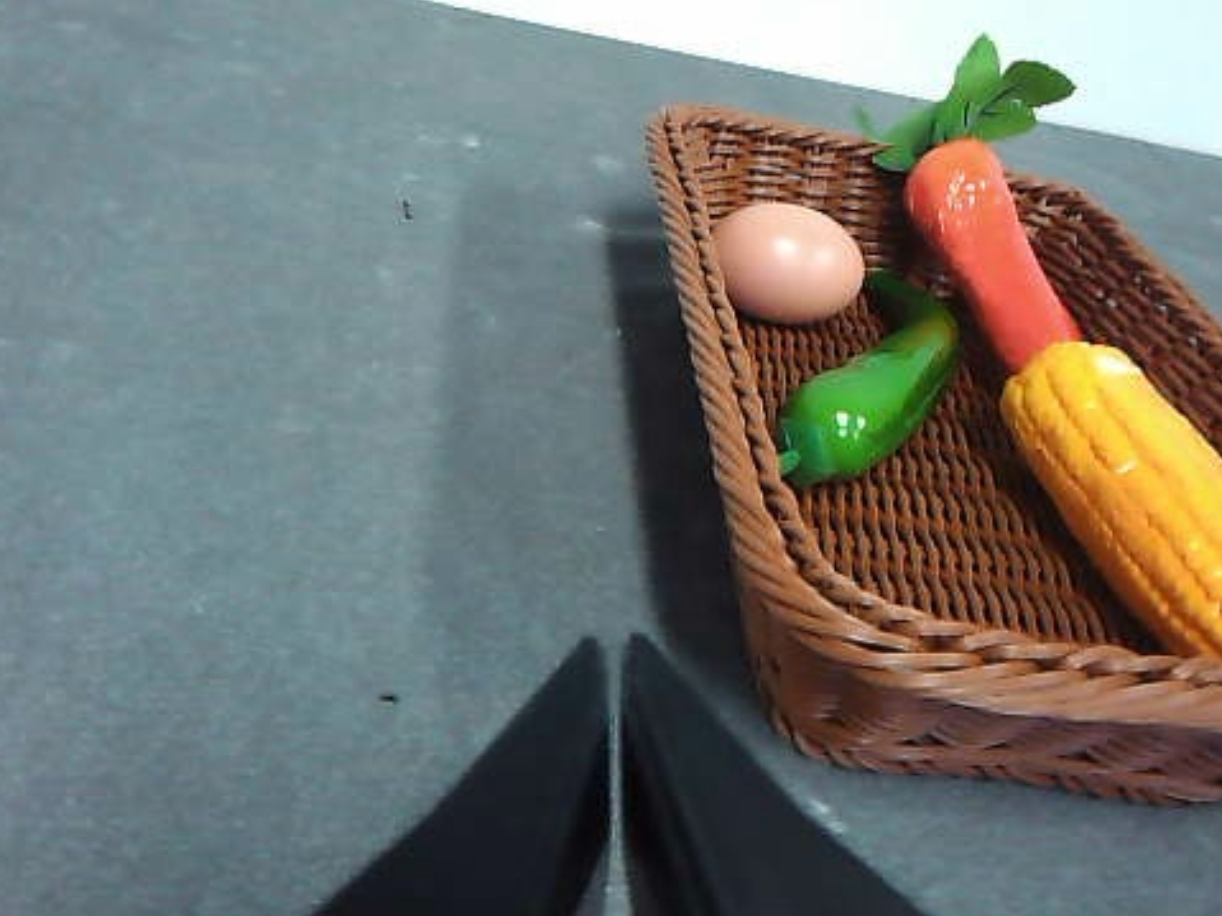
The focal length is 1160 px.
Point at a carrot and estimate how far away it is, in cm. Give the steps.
Pixel: (993, 248)
Opposite edges: (952, 272), (1027, 234)
Apparent size = √((1027 - 952)² + (272 - 234)²) = 84 px
Real size ≈ 3.0 cm
Depth = focal length × real size / apparent size = 1160 × 3.0 / 84 = 41.4 cm
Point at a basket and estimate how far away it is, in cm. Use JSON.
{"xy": [927, 685], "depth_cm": 22.1}
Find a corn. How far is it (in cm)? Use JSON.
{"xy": [1172, 506], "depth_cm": 31.5}
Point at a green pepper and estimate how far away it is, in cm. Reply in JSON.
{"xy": [873, 404], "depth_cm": 34.2}
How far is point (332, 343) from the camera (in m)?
0.374
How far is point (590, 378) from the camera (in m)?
0.394
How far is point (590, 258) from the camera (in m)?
0.469
